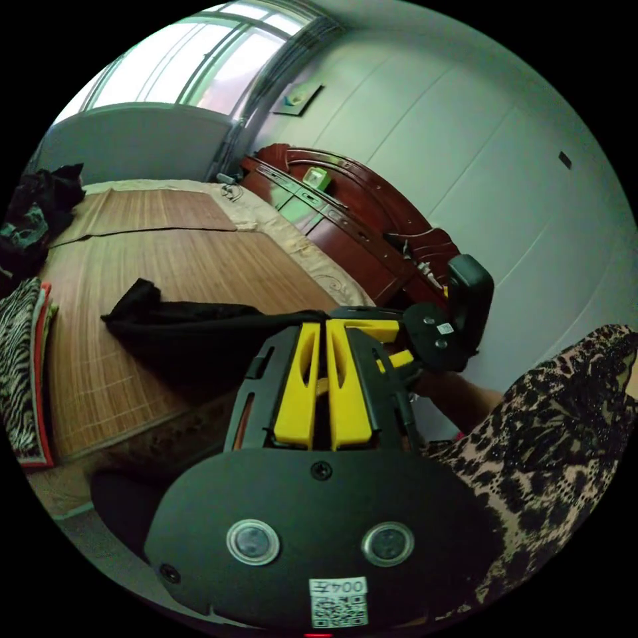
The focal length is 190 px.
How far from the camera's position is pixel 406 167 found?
3.162ft

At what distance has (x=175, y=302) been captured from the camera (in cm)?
41.2

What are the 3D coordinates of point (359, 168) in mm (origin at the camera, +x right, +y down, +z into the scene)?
(264, -1136, 1063)

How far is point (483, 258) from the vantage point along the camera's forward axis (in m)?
0.849

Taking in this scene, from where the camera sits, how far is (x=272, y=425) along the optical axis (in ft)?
0.209

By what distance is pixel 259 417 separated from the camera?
6.5 cm

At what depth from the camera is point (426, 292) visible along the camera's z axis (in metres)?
0.887

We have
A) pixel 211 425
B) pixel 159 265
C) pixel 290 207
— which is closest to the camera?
pixel 211 425

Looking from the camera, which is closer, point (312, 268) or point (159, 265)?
point (159, 265)

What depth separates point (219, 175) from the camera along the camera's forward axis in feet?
5.004

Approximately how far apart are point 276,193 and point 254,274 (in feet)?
3.369

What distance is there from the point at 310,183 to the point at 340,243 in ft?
2.115

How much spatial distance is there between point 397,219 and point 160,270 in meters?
1.244

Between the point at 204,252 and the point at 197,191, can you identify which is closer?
the point at 204,252

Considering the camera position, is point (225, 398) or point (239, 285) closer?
point (225, 398)

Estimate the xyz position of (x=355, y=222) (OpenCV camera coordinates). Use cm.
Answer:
(19.7, -62.4, 103.6)

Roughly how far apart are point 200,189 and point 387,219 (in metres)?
1.469

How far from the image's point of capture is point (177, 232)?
61.2 centimetres

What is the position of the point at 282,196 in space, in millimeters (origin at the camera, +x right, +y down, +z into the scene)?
(-319, -1006, 1243)

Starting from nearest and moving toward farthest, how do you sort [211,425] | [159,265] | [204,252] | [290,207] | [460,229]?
[211,425] → [159,265] → [204,252] → [460,229] → [290,207]

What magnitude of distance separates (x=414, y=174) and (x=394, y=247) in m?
0.644

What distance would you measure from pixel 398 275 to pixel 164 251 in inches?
42.68

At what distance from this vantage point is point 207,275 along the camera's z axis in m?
0.563
